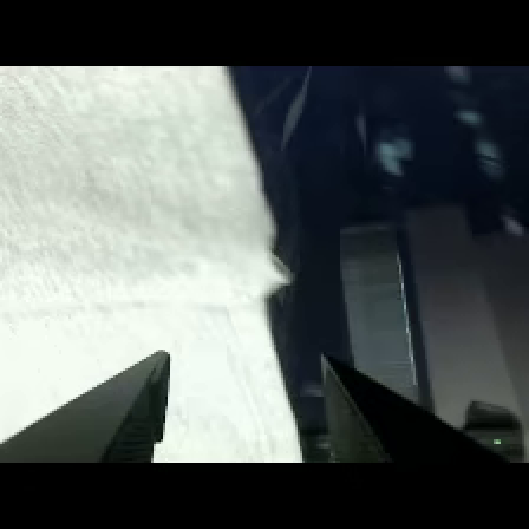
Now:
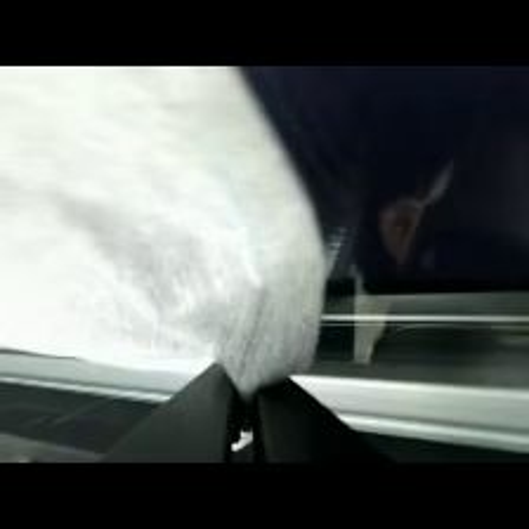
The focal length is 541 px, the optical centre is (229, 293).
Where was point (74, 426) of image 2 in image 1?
out of view
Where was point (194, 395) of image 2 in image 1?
on the gripper
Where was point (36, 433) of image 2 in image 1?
out of view
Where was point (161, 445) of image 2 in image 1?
on the gripper
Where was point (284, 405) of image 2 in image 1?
on the gripper
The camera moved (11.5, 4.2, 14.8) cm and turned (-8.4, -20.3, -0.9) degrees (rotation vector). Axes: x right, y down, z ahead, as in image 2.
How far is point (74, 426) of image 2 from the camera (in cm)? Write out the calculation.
Match in image 1: out of view, so can't triangulate
Depth by eye: about 33.9 cm
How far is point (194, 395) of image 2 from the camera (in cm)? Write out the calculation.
Match in image 1: it moves with the camera, so can't triangulate
Depth by eye: about 13.0 cm
